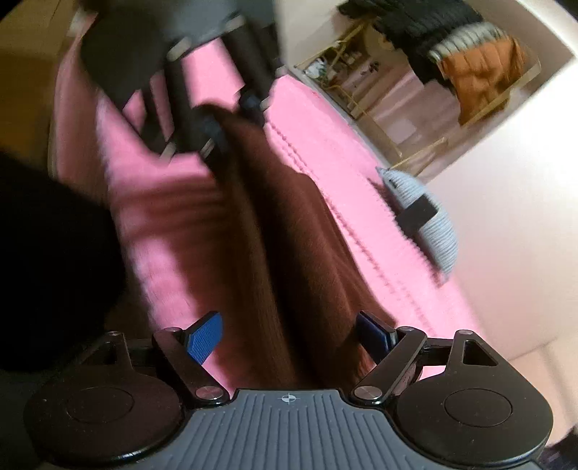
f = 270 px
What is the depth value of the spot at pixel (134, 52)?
0.097 m

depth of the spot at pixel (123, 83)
0.102 m

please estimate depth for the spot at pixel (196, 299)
0.177 m

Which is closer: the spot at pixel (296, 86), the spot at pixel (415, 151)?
the spot at pixel (296, 86)

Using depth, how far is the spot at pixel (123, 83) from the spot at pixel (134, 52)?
0.019 m

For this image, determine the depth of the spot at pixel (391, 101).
1.750 m

